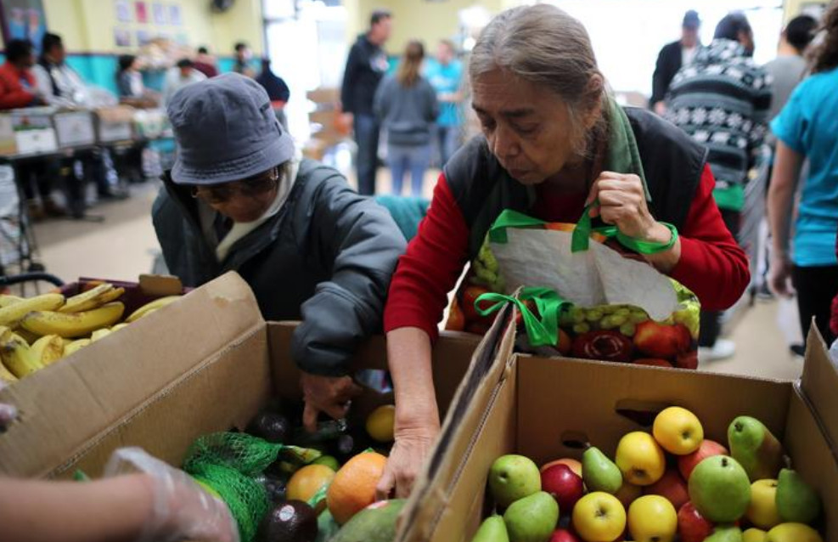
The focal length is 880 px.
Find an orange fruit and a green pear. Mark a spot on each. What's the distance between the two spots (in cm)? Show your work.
Orange fruit: at (354, 486), depth ≈ 119.6 cm
Green pear: at (719, 489), depth ≈ 114.5 cm
Offset across the image ≈ 48.1 cm
Depth offset = 119.6 - 114.5 = 5.1 cm
Distance = √(offset across the image² + depth offset²) = √(48.1² + 5.1²) = 48.4 cm
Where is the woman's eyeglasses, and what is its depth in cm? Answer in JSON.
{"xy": [239, 188], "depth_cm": 153.8}
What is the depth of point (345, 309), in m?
1.39
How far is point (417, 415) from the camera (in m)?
1.30
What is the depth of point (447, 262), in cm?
144.2
